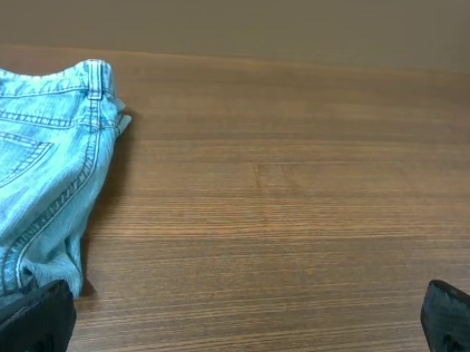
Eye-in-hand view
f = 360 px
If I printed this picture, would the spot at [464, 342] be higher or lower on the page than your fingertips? lower
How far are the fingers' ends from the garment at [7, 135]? approx. 318 mm
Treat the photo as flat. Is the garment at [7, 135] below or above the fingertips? above
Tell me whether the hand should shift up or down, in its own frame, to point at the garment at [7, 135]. down
